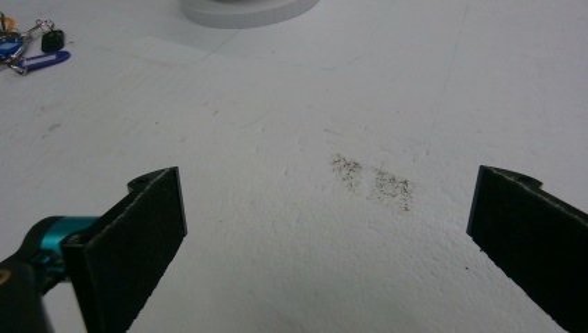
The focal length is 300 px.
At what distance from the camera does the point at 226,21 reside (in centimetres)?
30.3

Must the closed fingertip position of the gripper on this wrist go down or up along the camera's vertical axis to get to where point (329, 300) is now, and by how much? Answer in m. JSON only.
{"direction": "down", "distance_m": 0.054}

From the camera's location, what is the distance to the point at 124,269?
63 mm

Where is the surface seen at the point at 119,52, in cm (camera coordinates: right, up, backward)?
(-17.2, 11.3, -29.6)

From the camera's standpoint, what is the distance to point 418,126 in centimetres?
19.8

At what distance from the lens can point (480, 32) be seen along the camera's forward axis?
0.26 m

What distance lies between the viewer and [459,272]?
138 millimetres

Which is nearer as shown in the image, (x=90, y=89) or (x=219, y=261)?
(x=219, y=261)

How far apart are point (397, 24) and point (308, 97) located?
0.13 metres

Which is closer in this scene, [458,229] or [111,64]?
[458,229]

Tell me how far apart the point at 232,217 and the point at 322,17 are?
0.23 meters

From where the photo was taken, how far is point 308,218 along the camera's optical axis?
163 mm

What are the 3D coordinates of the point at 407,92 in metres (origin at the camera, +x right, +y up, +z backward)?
(0.083, 0.054, -0.221)

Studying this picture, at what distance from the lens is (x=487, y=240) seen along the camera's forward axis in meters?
0.09

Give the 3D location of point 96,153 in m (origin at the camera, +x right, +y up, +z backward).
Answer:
(-0.137, 0.009, -0.208)

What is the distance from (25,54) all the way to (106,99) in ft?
0.48

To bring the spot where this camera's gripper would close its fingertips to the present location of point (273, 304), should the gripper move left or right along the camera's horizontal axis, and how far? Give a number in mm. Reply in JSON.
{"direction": "left", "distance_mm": 18}

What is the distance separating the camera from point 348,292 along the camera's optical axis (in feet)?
0.45

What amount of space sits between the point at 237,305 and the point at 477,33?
0.29m

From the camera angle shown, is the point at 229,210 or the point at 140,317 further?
the point at 229,210

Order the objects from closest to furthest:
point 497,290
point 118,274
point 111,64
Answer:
1. point 118,274
2. point 497,290
3. point 111,64

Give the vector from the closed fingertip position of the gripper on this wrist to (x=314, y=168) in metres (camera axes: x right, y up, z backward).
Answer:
(0.004, 0.005, -0.071)

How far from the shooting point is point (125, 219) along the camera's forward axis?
64 millimetres

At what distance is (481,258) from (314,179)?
0.09 meters

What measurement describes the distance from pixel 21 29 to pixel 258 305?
43.1 centimetres

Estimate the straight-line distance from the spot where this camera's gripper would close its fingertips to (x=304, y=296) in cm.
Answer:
5.9

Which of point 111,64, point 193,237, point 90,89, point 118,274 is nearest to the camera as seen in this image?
point 118,274
